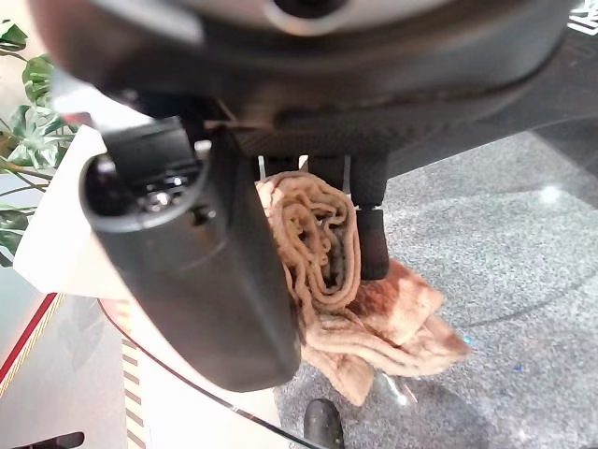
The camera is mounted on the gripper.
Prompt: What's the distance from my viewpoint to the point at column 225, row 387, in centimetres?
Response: roughly 8.8 centimetres

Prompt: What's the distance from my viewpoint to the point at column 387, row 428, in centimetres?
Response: roughly 50.1 centimetres

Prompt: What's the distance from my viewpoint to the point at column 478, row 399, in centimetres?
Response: roughly 46.2 centimetres

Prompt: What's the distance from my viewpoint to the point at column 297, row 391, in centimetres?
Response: roughly 60.4 centimetres

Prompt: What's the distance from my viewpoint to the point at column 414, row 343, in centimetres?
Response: roughly 10.9 centimetres

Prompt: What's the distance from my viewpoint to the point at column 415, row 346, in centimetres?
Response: roughly 10.9 centimetres

